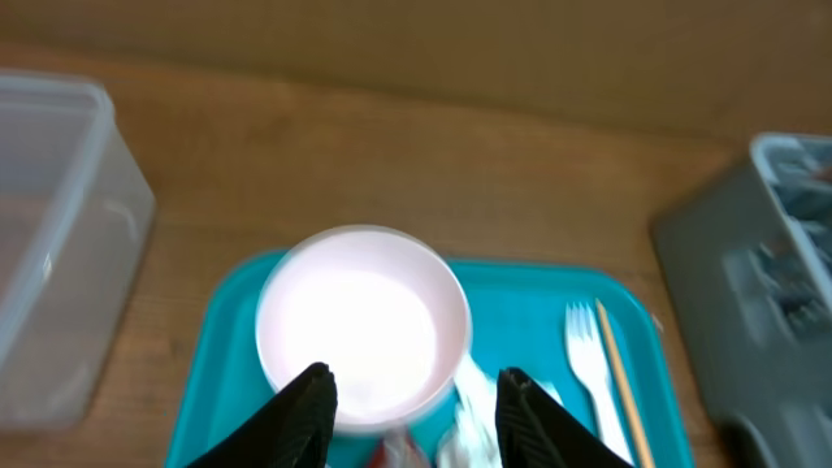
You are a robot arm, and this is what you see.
If this photo were flipped horizontally, would the fork seen at [585, 346] appear on the right or left side of the gripper?
A) right
B) left
B
In pixel coordinates where y counts downward from the top row, which of the wooden stick seen at [633, 417] or the fork seen at [585, 346] has the smaller y value?
A) the wooden stick
B) the fork
B
